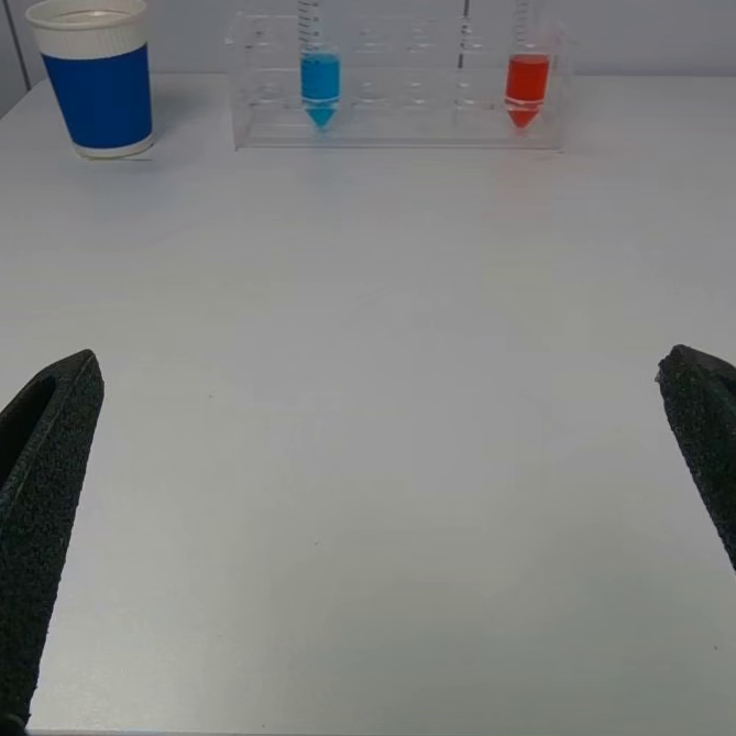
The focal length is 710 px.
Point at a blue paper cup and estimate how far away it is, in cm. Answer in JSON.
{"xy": [94, 56], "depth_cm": 45.3}
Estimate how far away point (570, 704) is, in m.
0.212
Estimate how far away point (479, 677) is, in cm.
21.8
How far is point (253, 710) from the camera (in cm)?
21.2
